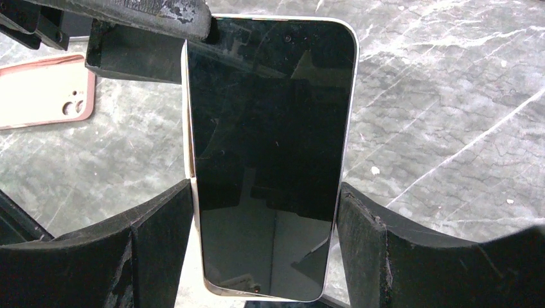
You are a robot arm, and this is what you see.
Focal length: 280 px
[request] Next: the spot at [110, 59] or the spot at [198, 33], which is closer to the camera?
[reply] The spot at [198, 33]
[request] Next: the spot at [115, 141] or the spot at [436, 154], which is closer to the camera?
[reply] The spot at [436, 154]
[request] What is the distance between the camera and the spot at [176, 13], in metres? Round it.
[reply] About 0.10 m
[request] So is the spot at [242, 58] further from the camera than 0.06 m, would you say? (Y/N)
[reply] Y
[request] What depth does the camera see the spot at [357, 56] at, in metres? Round it.
[reply] About 0.11 m
